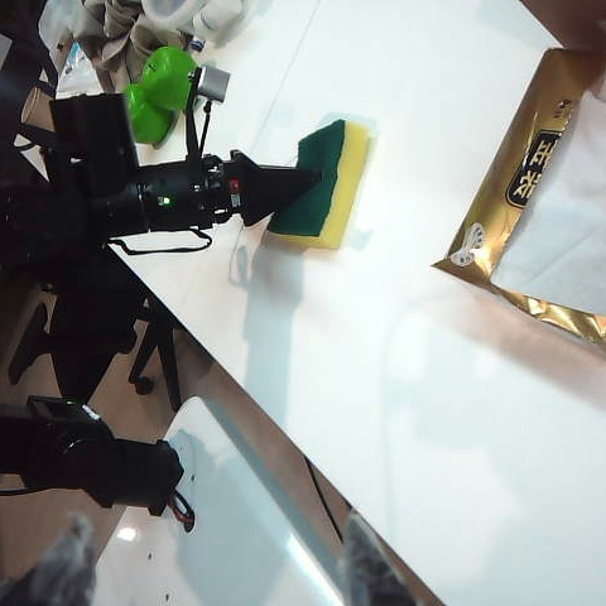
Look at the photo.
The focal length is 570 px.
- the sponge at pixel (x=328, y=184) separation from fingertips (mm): 407
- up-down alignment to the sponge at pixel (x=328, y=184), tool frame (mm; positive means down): 85
